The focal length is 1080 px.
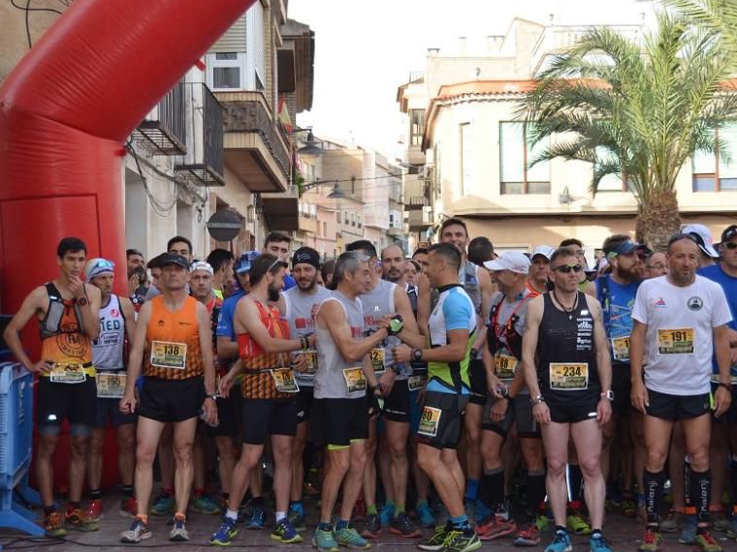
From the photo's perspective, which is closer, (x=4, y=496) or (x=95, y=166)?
(x=4, y=496)

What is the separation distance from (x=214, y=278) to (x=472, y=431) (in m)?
3.20

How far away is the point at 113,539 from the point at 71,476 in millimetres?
727

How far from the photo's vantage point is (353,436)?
24.7 ft

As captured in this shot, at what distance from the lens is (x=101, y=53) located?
341 inches

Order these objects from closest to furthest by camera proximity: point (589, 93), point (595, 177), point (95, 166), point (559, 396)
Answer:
point (559, 396), point (95, 166), point (589, 93), point (595, 177)

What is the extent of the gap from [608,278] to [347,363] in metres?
2.48

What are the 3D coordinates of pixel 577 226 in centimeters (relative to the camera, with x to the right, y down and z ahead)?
(754, -180, 3897)

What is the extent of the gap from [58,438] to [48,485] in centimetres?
75

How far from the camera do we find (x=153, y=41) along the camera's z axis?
8.80 m

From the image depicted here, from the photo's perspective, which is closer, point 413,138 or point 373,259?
point 373,259

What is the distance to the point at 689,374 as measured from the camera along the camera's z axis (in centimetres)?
730

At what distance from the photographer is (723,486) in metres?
8.48

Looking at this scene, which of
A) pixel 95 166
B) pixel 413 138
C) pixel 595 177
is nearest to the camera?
pixel 95 166

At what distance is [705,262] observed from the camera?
350 inches

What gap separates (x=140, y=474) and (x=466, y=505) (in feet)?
8.54

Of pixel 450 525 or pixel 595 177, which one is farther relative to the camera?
pixel 595 177

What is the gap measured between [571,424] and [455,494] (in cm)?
94

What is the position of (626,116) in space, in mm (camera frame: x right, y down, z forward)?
(5539, -3418, 23186)

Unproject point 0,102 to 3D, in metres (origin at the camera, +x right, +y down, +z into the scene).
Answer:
(-3.02, -1.43, 8.92)

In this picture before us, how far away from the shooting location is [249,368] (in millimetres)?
7720

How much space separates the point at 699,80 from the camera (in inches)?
853

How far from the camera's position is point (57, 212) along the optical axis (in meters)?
8.91
